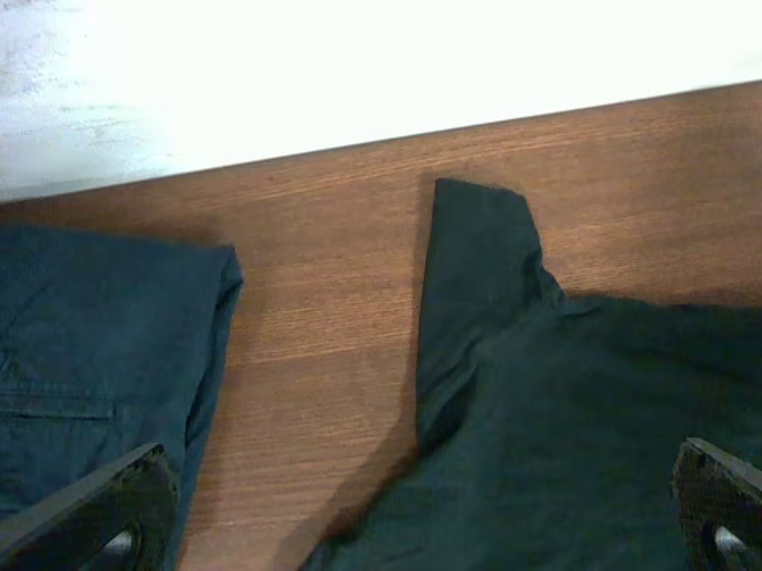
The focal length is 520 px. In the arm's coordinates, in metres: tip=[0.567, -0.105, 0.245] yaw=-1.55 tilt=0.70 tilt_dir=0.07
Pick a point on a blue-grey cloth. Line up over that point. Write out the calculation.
Blue-grey cloth: at (73, 319)
Spot straight below the gripper: (437, 428)
Error right in the image ≈ -0.225 m
Error up in the image ≈ 0.063 m
Image right, in the arm's axes = (cos(yaw), sin(yaw)) = (cos(-1.55), sin(-1.55)) = (0.021, -1.000)
Image up, in the arm's axes = (-sin(yaw), cos(yaw)) = (1.000, 0.021)
Move = error right × image right + error up × image up = -0.225 × (0.021, -1.000) + 0.063 × (1.000, 0.021) = (0.058, 0.226) m
Goal = tip + move = (0.567, -0.105) + (0.058, 0.226) = (0.625, 0.121) m
Length of the move = √(0.058² + 0.226²) = 0.233 m
Lined up before moving (within 0.02 m)? 0.233 ≥ 0.02, so no
